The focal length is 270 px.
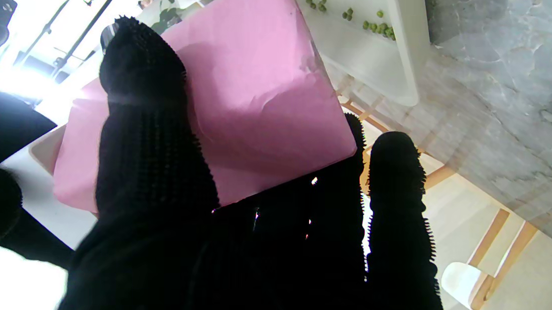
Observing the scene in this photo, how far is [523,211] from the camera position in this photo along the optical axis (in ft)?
1.131

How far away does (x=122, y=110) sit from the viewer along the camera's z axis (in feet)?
0.221

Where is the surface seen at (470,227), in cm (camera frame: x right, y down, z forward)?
(26.5, 10.0, 37.9)

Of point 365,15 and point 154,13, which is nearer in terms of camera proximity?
point 365,15

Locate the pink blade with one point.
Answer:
(256, 83)

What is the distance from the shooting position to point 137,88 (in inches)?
2.77

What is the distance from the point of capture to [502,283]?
0.335 m

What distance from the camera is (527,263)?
1.110 feet

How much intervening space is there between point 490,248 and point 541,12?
1.076 feet

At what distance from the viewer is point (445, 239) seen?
0.381 metres

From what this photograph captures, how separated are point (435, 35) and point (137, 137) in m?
0.233

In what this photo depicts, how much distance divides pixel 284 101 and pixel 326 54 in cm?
25.0

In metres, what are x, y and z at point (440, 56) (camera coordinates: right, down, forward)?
(0.136, -0.081, 0.228)

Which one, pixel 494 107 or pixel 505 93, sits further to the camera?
pixel 494 107

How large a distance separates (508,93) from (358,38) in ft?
0.456

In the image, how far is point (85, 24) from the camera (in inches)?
41.69

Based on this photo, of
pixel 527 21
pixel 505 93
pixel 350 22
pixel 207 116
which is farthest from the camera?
pixel 350 22

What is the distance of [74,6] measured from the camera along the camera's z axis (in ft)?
3.599
